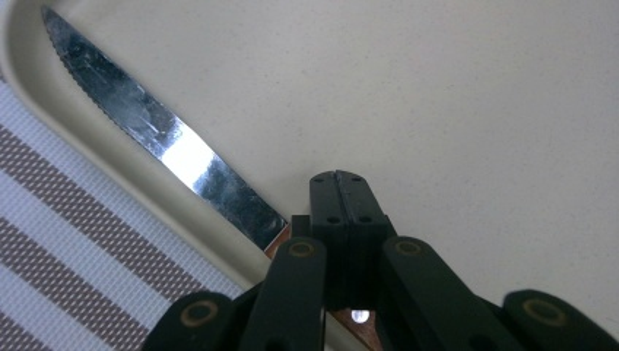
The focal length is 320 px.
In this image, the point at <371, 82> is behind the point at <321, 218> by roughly 4.9 centimetres.
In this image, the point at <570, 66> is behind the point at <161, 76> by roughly 2.1 centimetres.
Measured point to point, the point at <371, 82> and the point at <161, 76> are 8.0 centimetres apart.
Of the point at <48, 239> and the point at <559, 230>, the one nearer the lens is the point at <48, 239>.
